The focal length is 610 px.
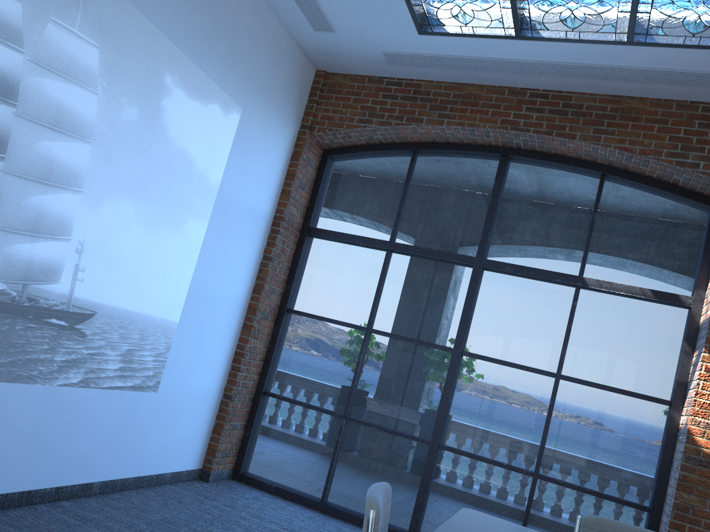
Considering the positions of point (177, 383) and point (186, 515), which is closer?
point (186, 515)

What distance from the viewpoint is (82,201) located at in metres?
3.70

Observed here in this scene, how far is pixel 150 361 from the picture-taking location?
458 cm

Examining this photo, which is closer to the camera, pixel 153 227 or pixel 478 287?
pixel 153 227

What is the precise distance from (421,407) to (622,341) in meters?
1.78

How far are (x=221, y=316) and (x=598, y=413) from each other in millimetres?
3241

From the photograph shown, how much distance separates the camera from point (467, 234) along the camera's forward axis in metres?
5.64

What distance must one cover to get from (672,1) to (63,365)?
173 inches

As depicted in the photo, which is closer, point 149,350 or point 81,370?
point 81,370

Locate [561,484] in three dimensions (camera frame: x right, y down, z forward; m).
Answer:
(1.66, 1.56, 4.93)

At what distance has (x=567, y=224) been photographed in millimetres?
5365

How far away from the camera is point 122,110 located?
384 cm

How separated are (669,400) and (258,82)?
4180mm

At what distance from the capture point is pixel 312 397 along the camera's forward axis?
5.82 meters

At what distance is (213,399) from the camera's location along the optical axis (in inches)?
215

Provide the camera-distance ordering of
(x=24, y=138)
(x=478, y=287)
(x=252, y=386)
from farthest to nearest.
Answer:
(x=252, y=386), (x=478, y=287), (x=24, y=138)

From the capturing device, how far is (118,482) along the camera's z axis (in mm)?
4508

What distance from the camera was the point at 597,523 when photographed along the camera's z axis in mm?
3180

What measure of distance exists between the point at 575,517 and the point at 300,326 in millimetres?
2929

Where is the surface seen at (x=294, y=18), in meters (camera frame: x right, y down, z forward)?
(-0.51, -2.28, 5.14)

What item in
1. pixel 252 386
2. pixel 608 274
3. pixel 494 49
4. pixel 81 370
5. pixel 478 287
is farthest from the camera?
pixel 252 386

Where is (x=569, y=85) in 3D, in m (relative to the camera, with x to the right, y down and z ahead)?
(1.76, -1.68, 5.04)

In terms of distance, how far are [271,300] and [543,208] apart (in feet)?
8.66
